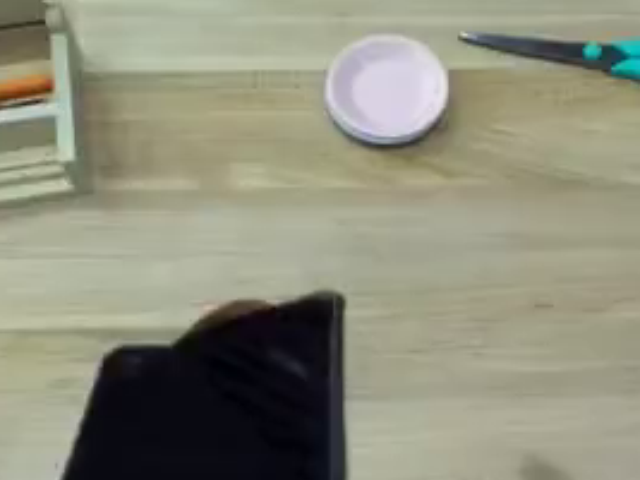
1. Which lies at the greater depth: pixel (418, 306) or pixel (168, 56)?
A: pixel (168, 56)
B: pixel (418, 306)
A
2. How far off is pixel (360, 274) from pixel (61, 313)?
A: 18.1 cm
B: 2.4 cm
C: 4.6 cm
D: 9.2 cm
A
3. Taking depth into account, what's the distance between pixel (300, 80) and pixel (168, 56)?
A: 4.7 cm
B: 9.3 cm
B
4. How much farther off is pixel (622, 27) than pixel (61, 313)?
A: 5.8 cm
B: 8.6 cm
B
5. How far does pixel (360, 274) lie from the point of view of this shot?
A: 102.2 cm
B: 53.2 cm
B
6. How far is pixel (300, 80) from where the picture was taken?
A: 105.5 cm
B: 59.5 cm
C: 187.0 cm
D: 33.6 cm
B
7. What is the distance between the camera and pixel (379, 90)?
A: 58.3 cm
B: 39.0 cm
A
